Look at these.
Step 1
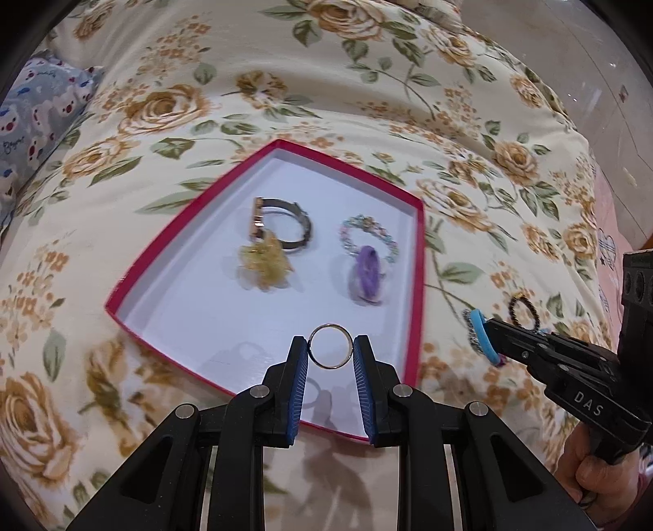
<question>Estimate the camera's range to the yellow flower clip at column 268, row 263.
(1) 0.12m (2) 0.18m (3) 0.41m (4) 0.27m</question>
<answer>(2) 0.18m</answer>
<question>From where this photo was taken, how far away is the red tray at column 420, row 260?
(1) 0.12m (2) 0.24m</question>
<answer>(2) 0.24m</answer>
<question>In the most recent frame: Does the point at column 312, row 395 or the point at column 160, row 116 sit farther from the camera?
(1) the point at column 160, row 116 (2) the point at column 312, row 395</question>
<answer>(1) the point at column 160, row 116</answer>
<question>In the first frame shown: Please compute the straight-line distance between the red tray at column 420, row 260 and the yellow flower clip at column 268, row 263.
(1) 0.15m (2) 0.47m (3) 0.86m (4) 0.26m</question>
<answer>(1) 0.15m</answer>
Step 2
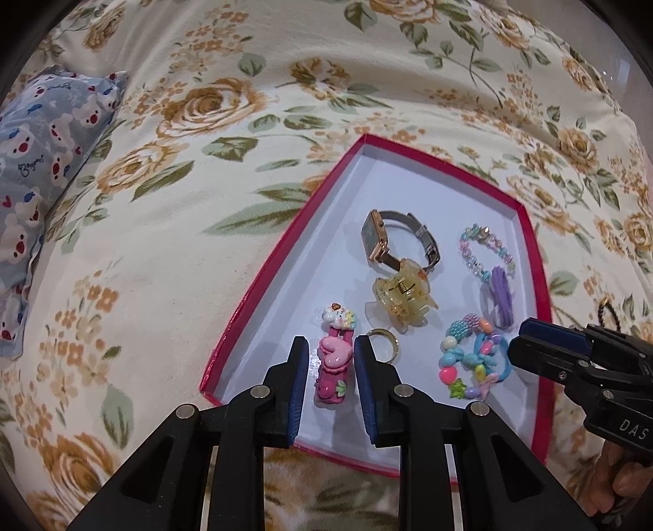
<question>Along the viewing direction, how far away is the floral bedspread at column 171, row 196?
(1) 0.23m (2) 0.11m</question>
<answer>(1) 0.23m</answer>
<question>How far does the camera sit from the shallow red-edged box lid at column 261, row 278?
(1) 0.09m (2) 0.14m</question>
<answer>(2) 0.14m</answer>
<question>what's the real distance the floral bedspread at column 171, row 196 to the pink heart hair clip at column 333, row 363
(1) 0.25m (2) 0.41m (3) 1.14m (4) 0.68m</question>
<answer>(1) 0.25m</answer>
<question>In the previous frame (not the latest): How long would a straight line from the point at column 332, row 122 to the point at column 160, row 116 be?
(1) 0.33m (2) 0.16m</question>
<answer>(1) 0.33m</answer>
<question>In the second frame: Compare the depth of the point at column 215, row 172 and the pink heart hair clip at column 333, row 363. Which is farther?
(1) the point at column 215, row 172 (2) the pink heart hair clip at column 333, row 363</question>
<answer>(1) the point at column 215, row 172</answer>
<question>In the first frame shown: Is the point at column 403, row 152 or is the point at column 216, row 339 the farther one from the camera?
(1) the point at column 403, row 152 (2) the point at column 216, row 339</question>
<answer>(1) the point at column 403, row 152</answer>
